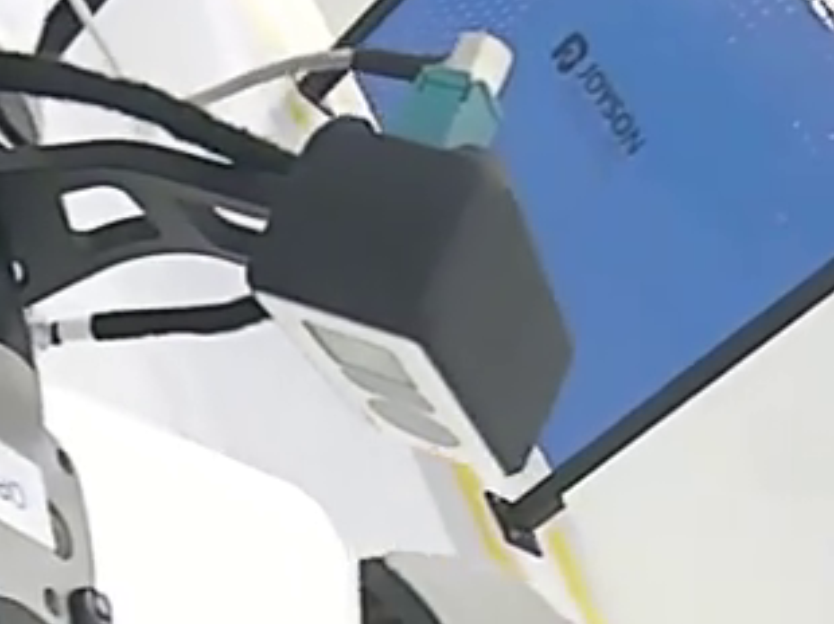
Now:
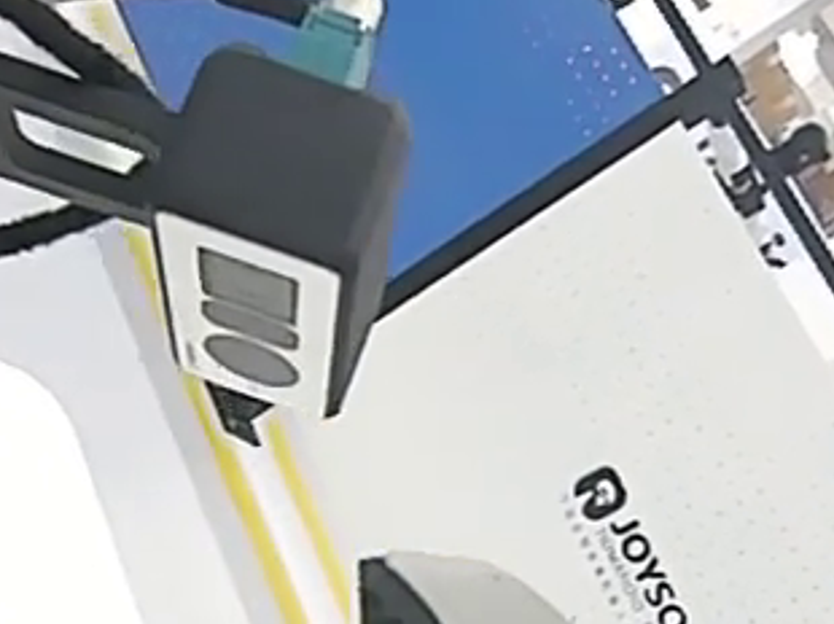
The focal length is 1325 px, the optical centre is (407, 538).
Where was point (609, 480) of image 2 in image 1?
out of view
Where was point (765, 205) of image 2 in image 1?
out of view
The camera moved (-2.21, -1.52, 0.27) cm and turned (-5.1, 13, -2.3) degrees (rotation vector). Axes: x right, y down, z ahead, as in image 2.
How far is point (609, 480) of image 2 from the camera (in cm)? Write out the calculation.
In image 1: out of view, so can't triangulate
Depth by eye ≈ 175.7 cm
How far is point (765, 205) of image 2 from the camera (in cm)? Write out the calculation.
In image 1: out of view, so can't triangulate
Depth by eye ≈ 178.5 cm
